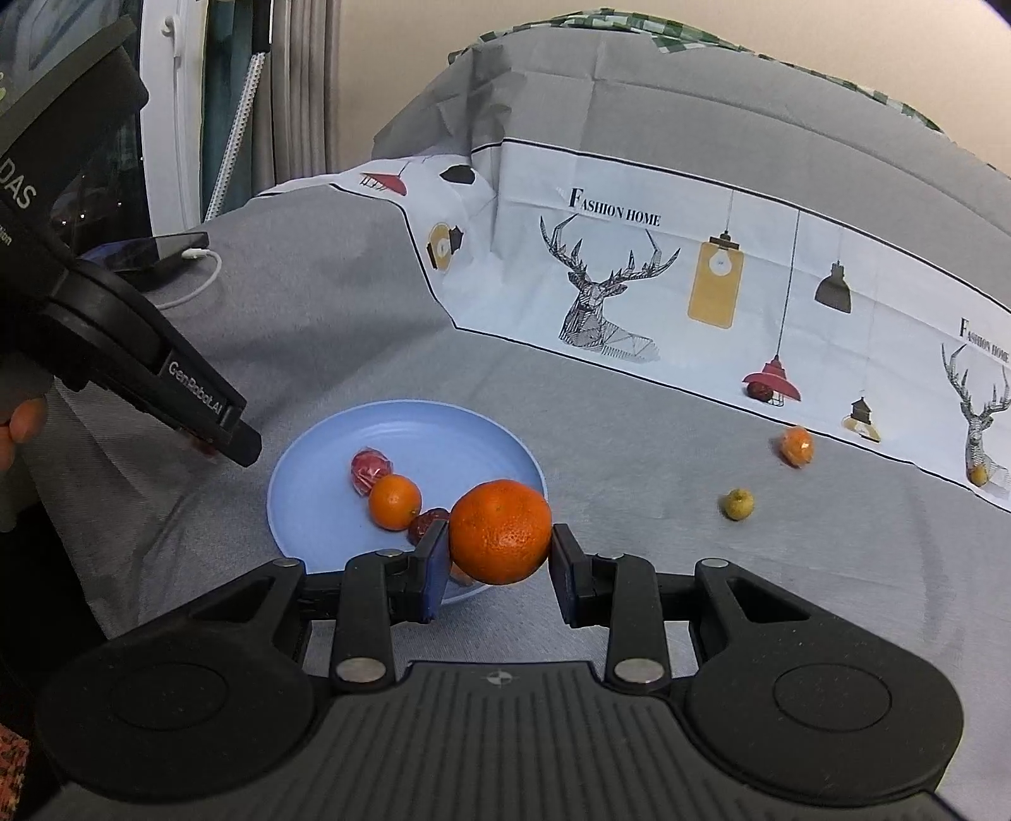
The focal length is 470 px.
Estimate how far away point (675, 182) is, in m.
0.554
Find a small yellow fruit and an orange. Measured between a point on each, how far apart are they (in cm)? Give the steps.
Small yellow fruit: at (738, 503), depth: about 35.4 cm
Orange: at (500, 525), depth: about 13.0 cm
Difference across the image: about 20.0 cm
Depth difference = 35.4 - 13.0 = 22.4 cm
Total distance = sqrt(difference across the image^2 + depth difference^2) = sqrt(20.0^2 + 22.4^2) = 30.0 cm
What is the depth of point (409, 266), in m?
0.499
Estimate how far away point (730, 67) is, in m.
0.474
